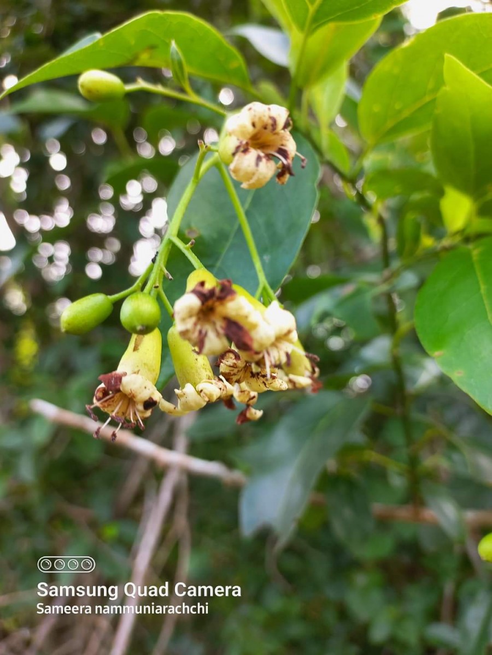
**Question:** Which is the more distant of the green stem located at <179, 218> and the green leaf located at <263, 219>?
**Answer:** the green leaf

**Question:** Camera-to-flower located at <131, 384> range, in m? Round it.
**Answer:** 0.13 metres

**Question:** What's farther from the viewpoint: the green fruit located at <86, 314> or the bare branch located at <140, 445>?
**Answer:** the bare branch

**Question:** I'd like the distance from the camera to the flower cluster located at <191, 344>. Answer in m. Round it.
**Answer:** 0.12 metres

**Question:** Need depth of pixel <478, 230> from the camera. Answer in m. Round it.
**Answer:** 0.18 metres

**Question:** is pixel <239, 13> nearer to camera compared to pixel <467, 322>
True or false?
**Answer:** false

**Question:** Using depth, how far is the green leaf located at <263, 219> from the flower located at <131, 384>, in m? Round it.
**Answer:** 0.05 metres

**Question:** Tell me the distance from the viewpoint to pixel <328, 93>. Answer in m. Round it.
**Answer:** 0.20 metres

